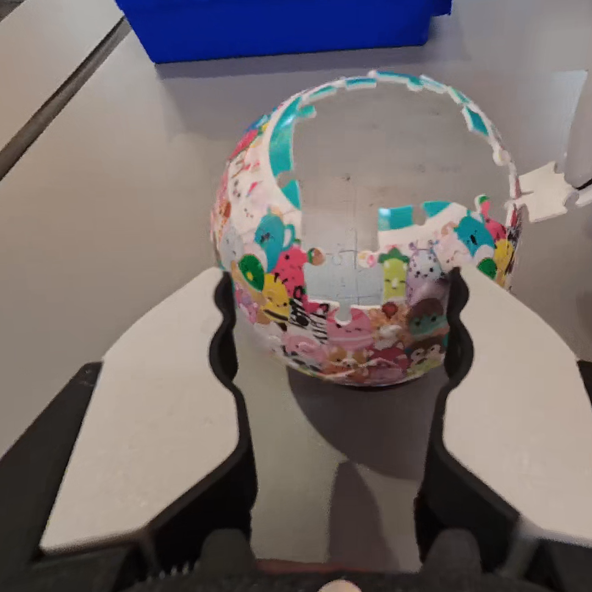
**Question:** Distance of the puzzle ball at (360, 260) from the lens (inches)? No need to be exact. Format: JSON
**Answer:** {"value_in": 5}

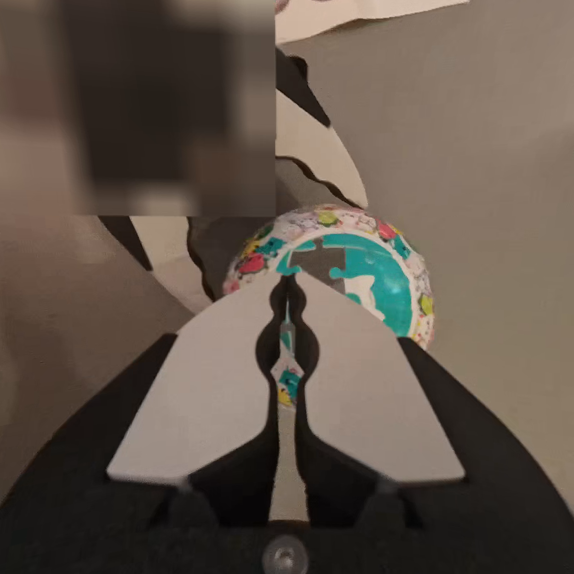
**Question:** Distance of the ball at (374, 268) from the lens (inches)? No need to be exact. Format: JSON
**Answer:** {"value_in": 7}

